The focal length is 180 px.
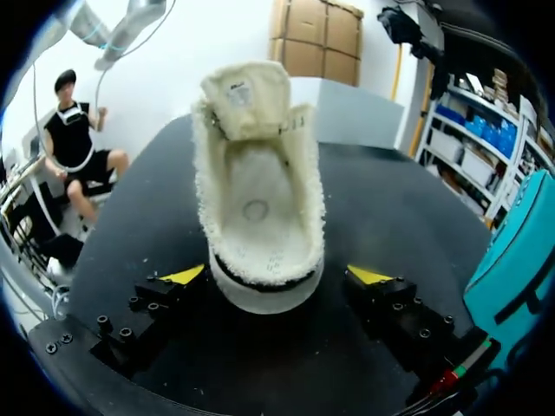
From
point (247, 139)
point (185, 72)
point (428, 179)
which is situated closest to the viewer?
point (247, 139)

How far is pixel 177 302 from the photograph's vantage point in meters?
0.062

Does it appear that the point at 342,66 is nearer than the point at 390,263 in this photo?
No

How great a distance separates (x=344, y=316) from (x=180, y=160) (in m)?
0.294

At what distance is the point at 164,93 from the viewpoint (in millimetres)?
1071

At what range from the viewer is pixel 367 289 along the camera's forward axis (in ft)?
0.244

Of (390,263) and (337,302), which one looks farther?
(390,263)

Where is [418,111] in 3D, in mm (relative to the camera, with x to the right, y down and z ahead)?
(1670, -1120, 1486)

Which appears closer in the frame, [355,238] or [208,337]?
[208,337]

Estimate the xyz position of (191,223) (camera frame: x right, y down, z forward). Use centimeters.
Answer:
(-8.0, 1.6, 15.6)

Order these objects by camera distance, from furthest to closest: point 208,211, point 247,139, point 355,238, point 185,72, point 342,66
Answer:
point 342,66, point 185,72, point 355,238, point 247,139, point 208,211

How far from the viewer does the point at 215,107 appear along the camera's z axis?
11.1 centimetres

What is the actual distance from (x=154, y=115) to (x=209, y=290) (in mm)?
1656

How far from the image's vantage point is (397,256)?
0.143 m

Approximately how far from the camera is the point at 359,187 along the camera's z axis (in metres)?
0.238

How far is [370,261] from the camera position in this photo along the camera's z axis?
0.140 meters

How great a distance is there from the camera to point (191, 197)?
7.36 inches

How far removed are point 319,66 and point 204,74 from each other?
3.019ft

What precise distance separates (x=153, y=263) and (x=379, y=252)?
7.68 inches

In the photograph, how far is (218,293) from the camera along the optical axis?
10.9cm

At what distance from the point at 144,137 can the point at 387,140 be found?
1.738 m

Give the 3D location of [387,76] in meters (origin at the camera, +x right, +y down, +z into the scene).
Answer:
(1.139, -1.344, 1.305)

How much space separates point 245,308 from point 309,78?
418mm
